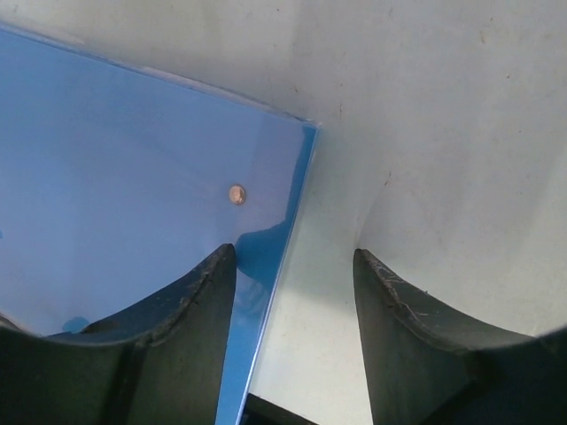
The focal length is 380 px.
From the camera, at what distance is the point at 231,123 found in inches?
6.13

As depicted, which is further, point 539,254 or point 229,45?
point 229,45

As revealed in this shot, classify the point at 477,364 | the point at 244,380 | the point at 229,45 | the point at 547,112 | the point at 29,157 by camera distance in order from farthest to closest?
the point at 29,157, the point at 244,380, the point at 229,45, the point at 547,112, the point at 477,364

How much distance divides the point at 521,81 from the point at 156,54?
14.4cm

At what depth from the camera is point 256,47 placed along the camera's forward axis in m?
0.15

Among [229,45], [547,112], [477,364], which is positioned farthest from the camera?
[229,45]

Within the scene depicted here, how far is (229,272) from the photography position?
0.12 metres

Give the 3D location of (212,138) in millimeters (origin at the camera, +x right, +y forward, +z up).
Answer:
(-30, 161, 31)

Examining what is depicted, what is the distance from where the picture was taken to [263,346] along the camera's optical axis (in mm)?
179

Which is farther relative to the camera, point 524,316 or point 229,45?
point 229,45

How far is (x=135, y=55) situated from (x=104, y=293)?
0.402 feet

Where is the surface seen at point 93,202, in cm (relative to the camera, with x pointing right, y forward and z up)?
(-9.5, 19.5, 0.5)

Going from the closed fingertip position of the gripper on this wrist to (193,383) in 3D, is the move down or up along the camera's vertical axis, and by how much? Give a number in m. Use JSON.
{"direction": "down", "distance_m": 0.019}

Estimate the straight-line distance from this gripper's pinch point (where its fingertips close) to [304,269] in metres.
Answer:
0.01

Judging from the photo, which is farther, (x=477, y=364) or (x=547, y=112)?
(x=547, y=112)

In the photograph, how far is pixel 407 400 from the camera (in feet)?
0.24

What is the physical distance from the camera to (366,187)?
5.72 inches

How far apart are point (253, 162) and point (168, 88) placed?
50 millimetres

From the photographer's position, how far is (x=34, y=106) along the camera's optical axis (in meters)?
0.20

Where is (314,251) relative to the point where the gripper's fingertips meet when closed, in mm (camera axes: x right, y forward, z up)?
(8, 10, 2)

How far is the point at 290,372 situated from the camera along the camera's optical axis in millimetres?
176

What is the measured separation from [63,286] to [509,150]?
0.754 feet

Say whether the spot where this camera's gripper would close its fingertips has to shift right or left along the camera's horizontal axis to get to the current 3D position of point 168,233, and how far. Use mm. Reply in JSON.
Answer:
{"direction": "left", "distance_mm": 59}

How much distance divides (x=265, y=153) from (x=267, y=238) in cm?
3.5

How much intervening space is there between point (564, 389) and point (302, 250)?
0.13 meters

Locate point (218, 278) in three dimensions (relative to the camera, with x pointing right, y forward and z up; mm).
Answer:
(-19, 112, -19)

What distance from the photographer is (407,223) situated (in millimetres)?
142
